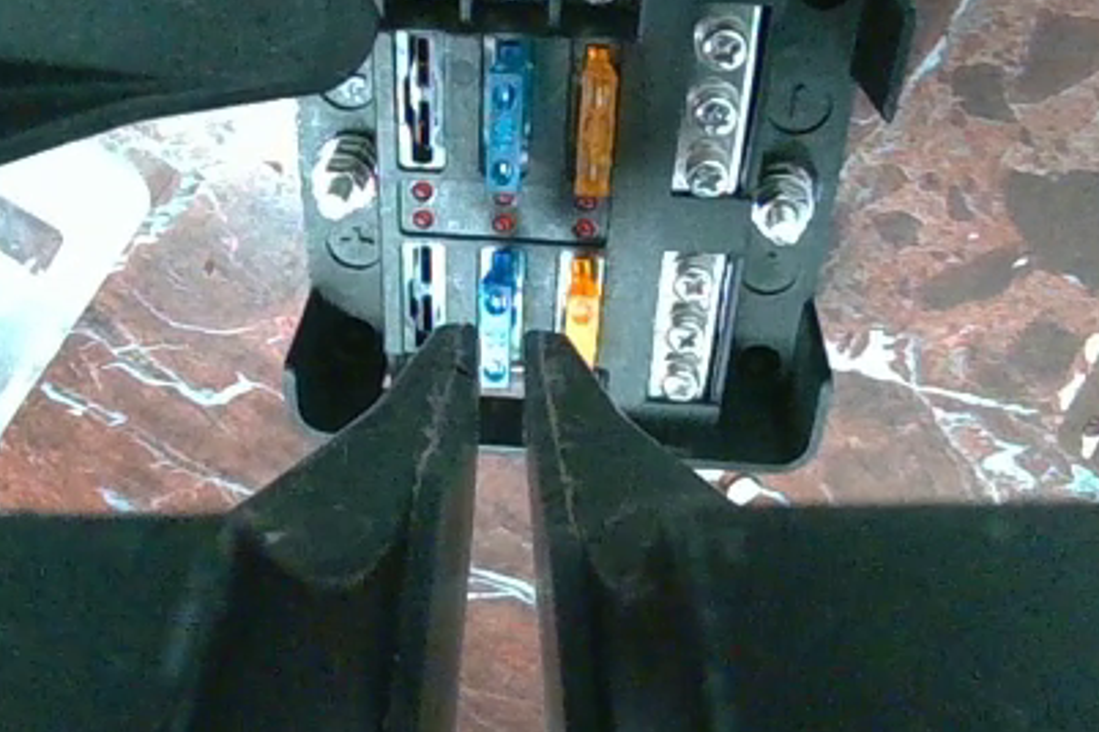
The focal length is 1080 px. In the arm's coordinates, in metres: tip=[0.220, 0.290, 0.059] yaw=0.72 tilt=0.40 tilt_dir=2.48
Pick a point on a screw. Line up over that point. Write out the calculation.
Screw: pixel (345, 167)
Going straight down, the gripper lands at: (482, 268)
Error right in the picture ≈ -0.022 m
Error up in the picture ≈ 0.015 m
Picture right, in the arm's axes = (cos(yaw), sin(yaw)) = (cos(0.72), sin(0.72)) = (0.752, 0.659)
Picture up, in the arm's axes = (-sin(yaw), cos(yaw)) = (-0.659, 0.752)
Move = error right × picture right + error up × picture up = -0.022 × (0.752, 0.659) + 0.015 × (-0.659, 0.752) = (-0.026, -0.003) m
Target = tip + move = (0.220, 0.290) + (-0.026, -0.003) = (0.194, 0.287) m
Distance to move = √((-0.026)² + (-0.003)²) = 0.026 m
Lined up to begin with (within 0.02 m)? 0.026 ≥ 0.02, so no
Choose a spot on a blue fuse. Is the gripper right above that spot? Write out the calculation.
Blue fuse: pixel (509, 55)
Going straight down, the gripper lands at: (482, 268)
Error right in the picture ≈ 0.005 m
Error up in the picture ≈ 0.036 m
Picture right, in the arm's axes = (cos(yaw), sin(yaw)) = (cos(0.72), sin(0.72)) = (0.752, 0.659)
Picture up, in the arm's axes = (-sin(yaw), cos(yaw)) = (-0.659, 0.752)
Move = error right × picture right + error up × picture up = 0.005 × (0.752, 0.659) + 0.036 × (-0.659, 0.752) = (-0.020, 0.030) m
Target = tip + move = (0.220, 0.290) + (-0.020, 0.030) = (0.200, 0.320) m
Distance to move = √((-0.020)² + 0.030²) = 0.036 m
Lined up (within 0.02 m)? 0.036 ≥ 0.02, so no
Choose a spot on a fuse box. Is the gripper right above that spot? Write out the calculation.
Fuse box: pixel (583, 140)
Going straight down, the gripper lands at: (482, 268)
Error right in the picture ≈ 0.015 m
Error up in the picture ≈ 0.025 m
Picture right, in the arm's axes = (cos(yaw), sin(yaw)) = (cos(0.72), sin(0.72)) = (0.752, 0.659)
Picture up, in the arm's axes = (-sin(yaw), cos(yaw)) = (-0.659, 0.752)
Move = error right × picture right + error up × picture up = 0.015 × (0.752, 0.659) + 0.025 × (-0.659, 0.752) = (-0.005, 0.029) m
Target = tip + move = (0.220, 0.290) + (-0.005, 0.029) = (0.215, 0.319) m
Distance to move = √((-0.005)² + 0.029²) = 0.029 m
Lined up (within 0.02 m)? 0.029 ≥ 0.02, so no
